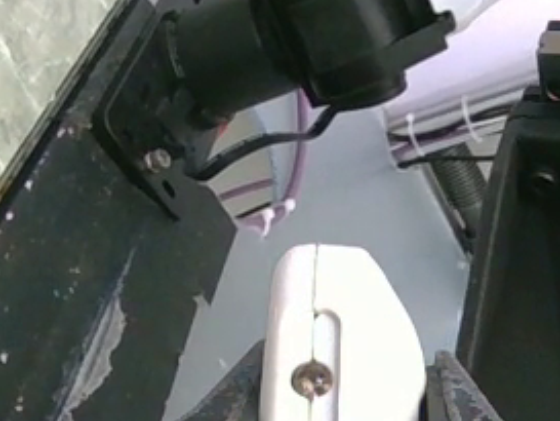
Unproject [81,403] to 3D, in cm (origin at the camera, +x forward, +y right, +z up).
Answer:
(37.4, -8.0, -8.0)

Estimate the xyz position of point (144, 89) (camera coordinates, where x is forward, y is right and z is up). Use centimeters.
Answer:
(47.4, -6.8, 6.2)

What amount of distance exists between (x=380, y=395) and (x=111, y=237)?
0.334m

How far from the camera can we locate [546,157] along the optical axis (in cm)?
17.1

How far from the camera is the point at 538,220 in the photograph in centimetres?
17.2

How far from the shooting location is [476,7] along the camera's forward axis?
45.5 centimetres

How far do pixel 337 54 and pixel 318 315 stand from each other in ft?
1.136

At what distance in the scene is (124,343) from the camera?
16.10 inches

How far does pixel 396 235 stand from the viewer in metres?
0.785

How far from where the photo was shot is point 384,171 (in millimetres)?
804

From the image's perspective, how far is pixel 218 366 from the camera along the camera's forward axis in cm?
47.1

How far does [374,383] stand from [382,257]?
0.639 metres

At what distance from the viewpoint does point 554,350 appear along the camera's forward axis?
15.8 cm

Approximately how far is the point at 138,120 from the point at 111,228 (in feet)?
0.207

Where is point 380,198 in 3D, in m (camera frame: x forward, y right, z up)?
(0.777, 0.090, 0.010)

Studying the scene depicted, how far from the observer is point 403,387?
0.355ft
